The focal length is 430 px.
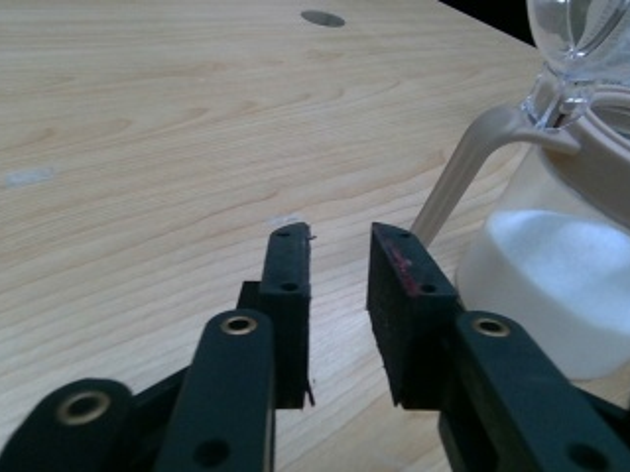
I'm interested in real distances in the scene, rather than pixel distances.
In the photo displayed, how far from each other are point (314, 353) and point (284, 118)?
17.9 cm

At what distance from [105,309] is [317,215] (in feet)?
0.368

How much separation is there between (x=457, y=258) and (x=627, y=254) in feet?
0.290

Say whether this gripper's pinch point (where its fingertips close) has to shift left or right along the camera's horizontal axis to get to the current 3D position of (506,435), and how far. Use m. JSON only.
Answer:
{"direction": "right", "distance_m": 0.019}

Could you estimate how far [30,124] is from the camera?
0.765 feet

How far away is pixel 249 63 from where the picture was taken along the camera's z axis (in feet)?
1.130

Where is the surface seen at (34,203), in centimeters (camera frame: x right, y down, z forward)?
(-13.0, -1.5, 19.2)

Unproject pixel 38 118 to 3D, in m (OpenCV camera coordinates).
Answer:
(-0.160, -0.068, 0.238)

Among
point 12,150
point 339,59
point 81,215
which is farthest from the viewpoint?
point 339,59

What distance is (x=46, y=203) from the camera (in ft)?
0.635

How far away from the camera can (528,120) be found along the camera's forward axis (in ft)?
0.452

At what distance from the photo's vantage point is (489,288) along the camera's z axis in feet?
0.592

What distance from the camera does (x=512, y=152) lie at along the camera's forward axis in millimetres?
321

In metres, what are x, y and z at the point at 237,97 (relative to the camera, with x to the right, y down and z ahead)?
(-0.055, -0.099, 0.301)

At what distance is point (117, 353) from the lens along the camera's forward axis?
0.491 ft

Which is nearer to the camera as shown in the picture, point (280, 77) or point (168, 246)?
point (168, 246)

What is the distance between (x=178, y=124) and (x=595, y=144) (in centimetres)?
21.7

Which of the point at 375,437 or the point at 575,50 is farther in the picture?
the point at 375,437

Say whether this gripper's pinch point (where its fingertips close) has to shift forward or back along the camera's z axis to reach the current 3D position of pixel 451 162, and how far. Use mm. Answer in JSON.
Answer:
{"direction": "forward", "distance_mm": 45}

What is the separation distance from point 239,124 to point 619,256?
21.4 cm

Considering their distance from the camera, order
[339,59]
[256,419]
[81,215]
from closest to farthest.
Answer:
[256,419] → [81,215] → [339,59]

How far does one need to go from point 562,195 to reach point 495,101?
27.5cm

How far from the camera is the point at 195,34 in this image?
1.205 ft

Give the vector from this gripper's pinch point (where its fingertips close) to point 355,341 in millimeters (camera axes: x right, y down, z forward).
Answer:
(11, 35, 61)

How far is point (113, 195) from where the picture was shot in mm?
206

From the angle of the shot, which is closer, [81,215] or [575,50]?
[575,50]

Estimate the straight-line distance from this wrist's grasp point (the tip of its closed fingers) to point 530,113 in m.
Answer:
0.084
